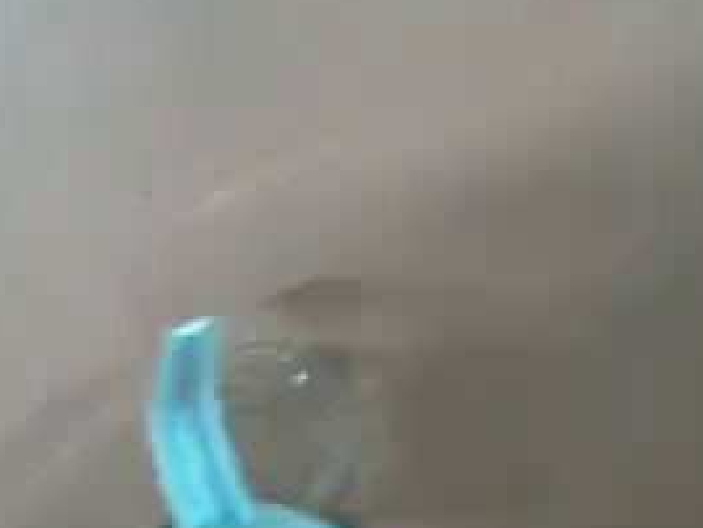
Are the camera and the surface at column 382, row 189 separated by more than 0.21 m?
Yes
